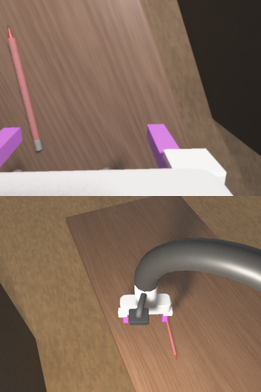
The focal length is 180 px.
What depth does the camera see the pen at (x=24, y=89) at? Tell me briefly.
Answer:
About 17.8 centimetres.
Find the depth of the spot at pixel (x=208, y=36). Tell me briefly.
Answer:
About 80.4 centimetres from the camera.
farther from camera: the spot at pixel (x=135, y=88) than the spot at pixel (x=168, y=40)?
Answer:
nope
